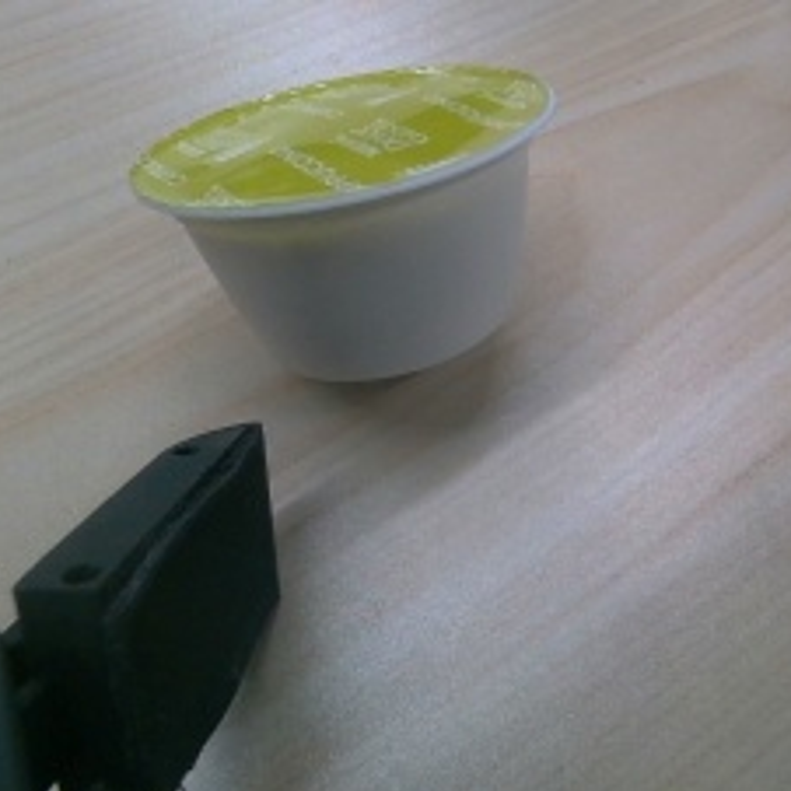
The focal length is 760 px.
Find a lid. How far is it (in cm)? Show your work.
Location: (344, 141)
Edges: (135, 183), (550, 100)
Size in pixels = sqrt((550 - 135)^2 + (183 - 100)^2) = 423 px
Actual size ≈ 5.2 cm
Distance = focal length * actual size / size in pixels = 760 * 5.2 / 423 = 9.3 cm
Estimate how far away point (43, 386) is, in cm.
12.3
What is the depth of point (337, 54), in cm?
16.2
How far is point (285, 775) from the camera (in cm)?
9.6
